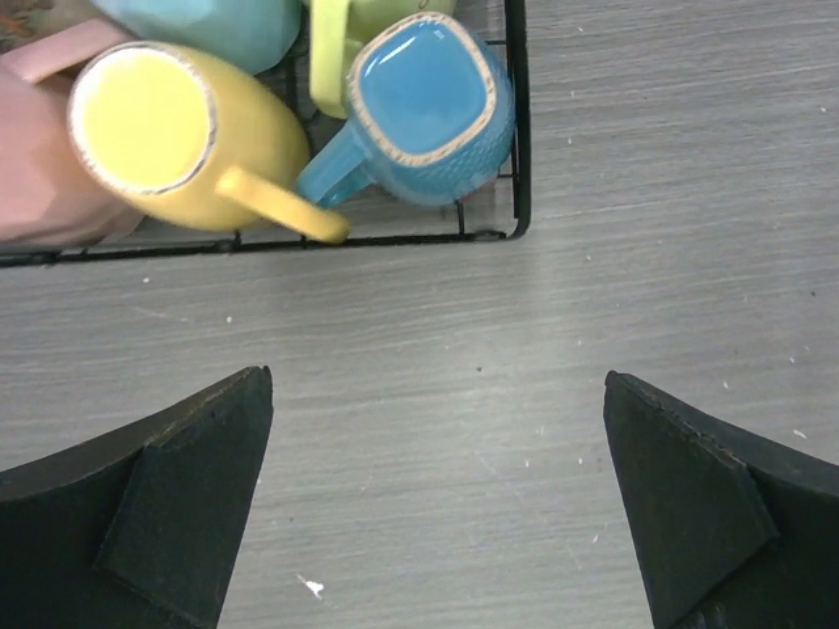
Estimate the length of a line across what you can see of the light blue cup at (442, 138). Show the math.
Real size ≈ 7.0 cm
Edges: (348, 94), (500, 166)
Size in pixels = sqrt((500 - 348)^2 + (166 - 94)^2) = 168 px
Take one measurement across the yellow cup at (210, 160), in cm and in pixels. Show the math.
Real size ≈ 6.9 cm
Edges: (191, 227), (237, 68)
Size in pixels = sqrt((237 - 191)^2 + (227 - 68)^2) = 166 px
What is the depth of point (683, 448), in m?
0.100
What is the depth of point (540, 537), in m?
0.375
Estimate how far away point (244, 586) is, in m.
0.379
